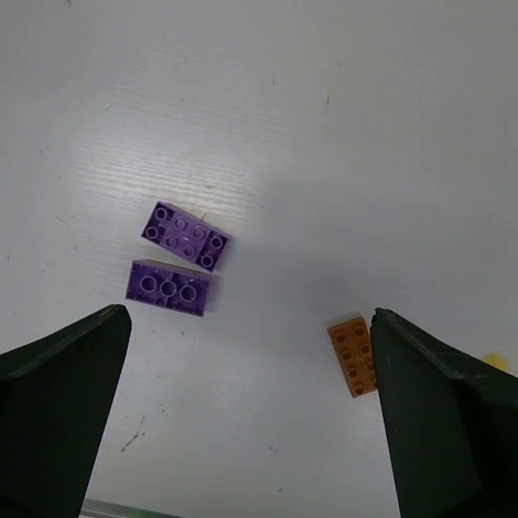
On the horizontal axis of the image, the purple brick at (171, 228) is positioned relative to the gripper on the left.
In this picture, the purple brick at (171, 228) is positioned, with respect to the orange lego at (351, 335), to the left.
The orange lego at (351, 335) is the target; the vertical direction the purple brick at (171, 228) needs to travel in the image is down.
